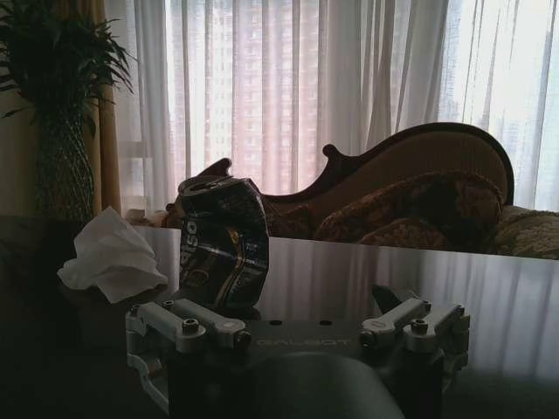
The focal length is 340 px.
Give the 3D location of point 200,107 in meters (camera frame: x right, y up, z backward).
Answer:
(-0.527, 0.730, -2.399)

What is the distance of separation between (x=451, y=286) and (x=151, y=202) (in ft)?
8.501

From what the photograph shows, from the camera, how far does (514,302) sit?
268 millimetres

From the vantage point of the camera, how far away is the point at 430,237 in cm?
119.2

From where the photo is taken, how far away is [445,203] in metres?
1.266

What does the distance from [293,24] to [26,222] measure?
6.795ft

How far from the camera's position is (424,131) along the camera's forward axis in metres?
1.506

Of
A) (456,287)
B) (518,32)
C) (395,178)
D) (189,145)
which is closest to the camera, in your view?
(456,287)

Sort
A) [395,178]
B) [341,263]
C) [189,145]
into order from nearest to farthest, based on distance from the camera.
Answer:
[341,263], [395,178], [189,145]

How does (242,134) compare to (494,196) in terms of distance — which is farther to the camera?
(242,134)

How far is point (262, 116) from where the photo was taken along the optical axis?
2299 mm

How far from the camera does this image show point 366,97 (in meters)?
2.121

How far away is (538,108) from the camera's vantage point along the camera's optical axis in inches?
74.71

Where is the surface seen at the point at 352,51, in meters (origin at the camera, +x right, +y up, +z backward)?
(0.476, 0.990, -2.093)

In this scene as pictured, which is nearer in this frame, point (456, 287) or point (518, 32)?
point (456, 287)

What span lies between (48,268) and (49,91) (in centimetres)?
185.3

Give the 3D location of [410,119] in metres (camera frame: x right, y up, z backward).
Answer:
(0.827, 0.566, -2.085)

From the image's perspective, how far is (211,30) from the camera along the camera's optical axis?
2.298 meters

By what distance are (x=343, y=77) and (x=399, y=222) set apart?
4.044ft

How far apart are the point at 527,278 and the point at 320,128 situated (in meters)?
1.970

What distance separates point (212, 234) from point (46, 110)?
2037 millimetres

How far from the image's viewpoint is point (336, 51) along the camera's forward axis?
2117 mm

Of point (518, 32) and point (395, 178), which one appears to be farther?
point (518, 32)
